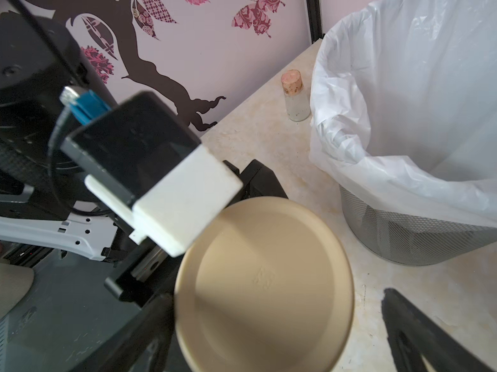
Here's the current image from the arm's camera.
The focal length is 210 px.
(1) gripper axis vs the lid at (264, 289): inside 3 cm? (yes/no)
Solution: yes
